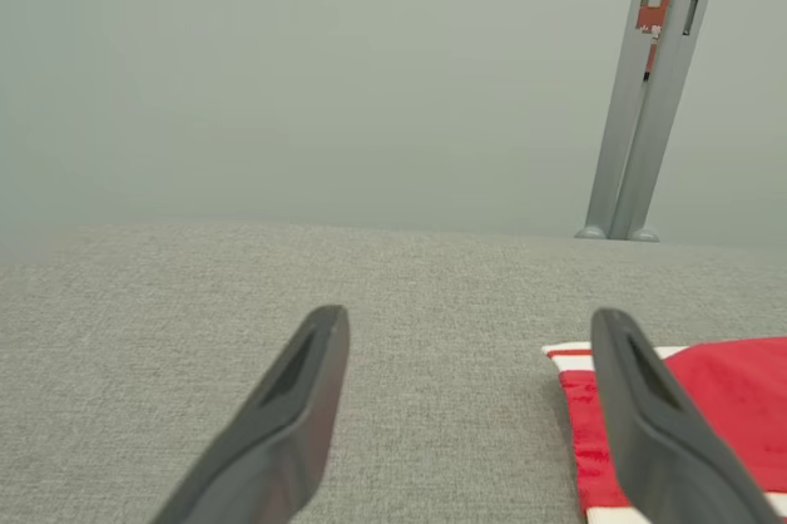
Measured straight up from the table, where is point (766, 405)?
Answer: Its height is 1.0 inches.
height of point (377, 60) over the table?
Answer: Its height is 1.7 inches.
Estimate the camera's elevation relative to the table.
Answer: It's 7.1 inches up.
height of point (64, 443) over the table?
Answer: It's 0.0 inches up.
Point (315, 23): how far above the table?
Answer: It's 3.0 inches up.
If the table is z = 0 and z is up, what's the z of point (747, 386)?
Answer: It's 1.1 inches up.
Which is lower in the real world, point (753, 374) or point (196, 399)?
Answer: Point (196, 399) is lower.
